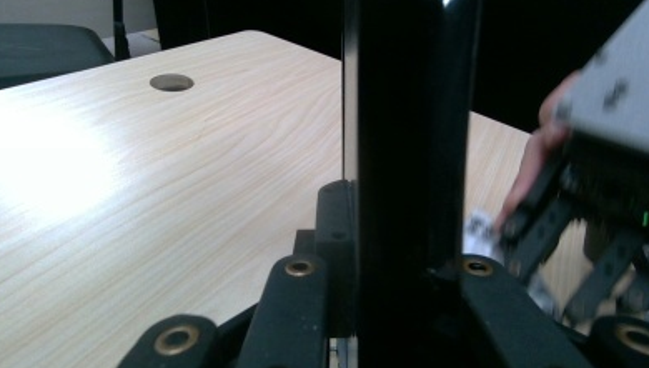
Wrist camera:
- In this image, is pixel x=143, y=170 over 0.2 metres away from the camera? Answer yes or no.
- yes
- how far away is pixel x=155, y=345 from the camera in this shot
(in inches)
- Approximately 2.3 inches.
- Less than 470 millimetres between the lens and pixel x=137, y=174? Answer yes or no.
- yes
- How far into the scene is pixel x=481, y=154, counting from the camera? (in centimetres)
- I'd say 42.8 centimetres.
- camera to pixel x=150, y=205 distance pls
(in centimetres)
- Approximately 28.3 centimetres.
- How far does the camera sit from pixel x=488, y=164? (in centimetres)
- The camera is 41.3 centimetres from pixel x=488, y=164.
